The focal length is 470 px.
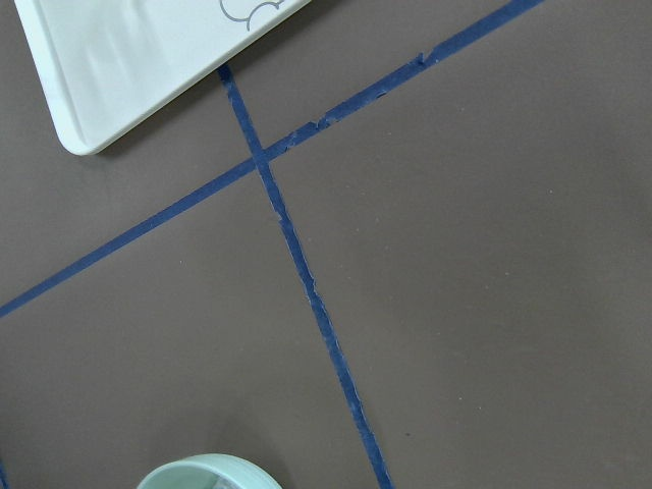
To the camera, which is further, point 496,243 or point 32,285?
point 32,285

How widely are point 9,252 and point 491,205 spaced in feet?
1.479

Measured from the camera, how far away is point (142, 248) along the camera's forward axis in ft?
1.293

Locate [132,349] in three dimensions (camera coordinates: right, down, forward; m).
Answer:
(-0.166, 0.091, 0.401)

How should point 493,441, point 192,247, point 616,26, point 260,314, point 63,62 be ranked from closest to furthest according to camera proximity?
point 616,26 → point 493,441 → point 260,314 → point 192,247 → point 63,62

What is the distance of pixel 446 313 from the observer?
29.5 centimetres

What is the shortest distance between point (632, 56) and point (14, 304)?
54.1cm

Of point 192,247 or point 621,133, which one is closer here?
point 621,133

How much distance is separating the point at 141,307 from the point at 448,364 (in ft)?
0.835

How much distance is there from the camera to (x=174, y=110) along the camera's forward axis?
1.232 feet

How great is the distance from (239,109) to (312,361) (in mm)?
192

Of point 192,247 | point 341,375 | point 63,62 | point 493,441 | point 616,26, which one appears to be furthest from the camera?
point 63,62

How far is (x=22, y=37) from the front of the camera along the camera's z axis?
447 mm

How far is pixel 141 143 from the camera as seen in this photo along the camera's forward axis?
0.390 meters

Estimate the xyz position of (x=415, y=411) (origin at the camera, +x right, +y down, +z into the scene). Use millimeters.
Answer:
(57, 109, 305)

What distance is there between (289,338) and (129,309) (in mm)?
155

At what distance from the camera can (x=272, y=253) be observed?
34.4cm

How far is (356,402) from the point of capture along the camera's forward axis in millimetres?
321

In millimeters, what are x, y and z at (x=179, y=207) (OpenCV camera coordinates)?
(-118, -28, 376)

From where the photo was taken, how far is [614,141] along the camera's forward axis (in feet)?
0.840

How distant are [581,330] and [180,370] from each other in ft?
0.956

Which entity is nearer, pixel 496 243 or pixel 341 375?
pixel 496 243

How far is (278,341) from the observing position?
34.4 centimetres
